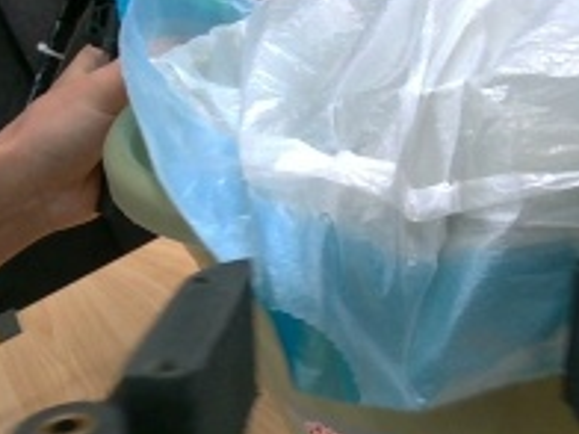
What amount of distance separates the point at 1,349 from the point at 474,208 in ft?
1.64

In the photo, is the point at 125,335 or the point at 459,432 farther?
the point at 125,335

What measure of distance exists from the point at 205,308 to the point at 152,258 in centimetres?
50.3

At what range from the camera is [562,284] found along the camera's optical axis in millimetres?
98

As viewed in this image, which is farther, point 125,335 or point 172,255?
point 172,255

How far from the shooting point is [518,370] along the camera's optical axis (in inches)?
4.10

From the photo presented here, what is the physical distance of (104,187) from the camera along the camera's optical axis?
342 mm

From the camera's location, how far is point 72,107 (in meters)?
0.31

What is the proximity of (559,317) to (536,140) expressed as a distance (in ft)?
0.10

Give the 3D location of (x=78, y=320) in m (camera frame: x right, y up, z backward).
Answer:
(-0.165, -0.083, -0.519)

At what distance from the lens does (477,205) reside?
93 mm

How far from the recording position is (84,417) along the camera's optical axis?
6.9 cm

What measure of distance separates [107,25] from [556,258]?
0.28m

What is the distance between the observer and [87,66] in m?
0.33

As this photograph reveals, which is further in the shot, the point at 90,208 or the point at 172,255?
the point at 172,255

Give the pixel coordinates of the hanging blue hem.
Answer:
[426,317]

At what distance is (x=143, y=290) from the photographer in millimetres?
532

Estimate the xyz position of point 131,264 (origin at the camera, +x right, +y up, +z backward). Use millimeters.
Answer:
(-137, -43, -579)
